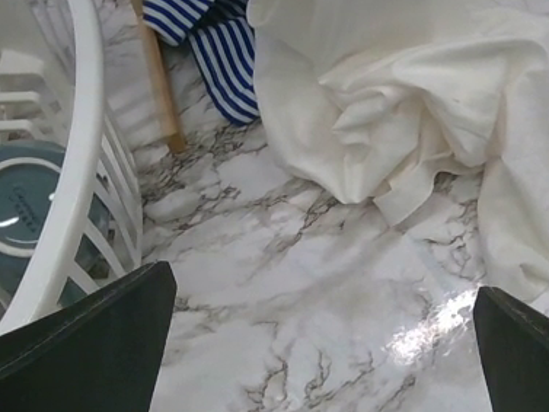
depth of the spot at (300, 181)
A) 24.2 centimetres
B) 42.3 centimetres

B

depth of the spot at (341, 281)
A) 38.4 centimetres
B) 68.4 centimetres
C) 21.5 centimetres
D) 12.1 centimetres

A

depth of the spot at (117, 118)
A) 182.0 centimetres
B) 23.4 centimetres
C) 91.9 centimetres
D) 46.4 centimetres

D

